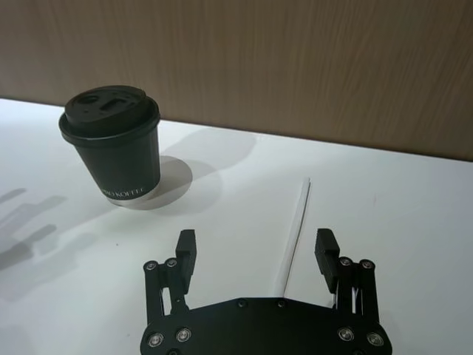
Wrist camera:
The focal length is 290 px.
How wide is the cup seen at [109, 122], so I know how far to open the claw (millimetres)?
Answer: 84 millimetres
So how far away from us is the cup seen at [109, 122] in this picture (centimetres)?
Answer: 24.4 centimetres
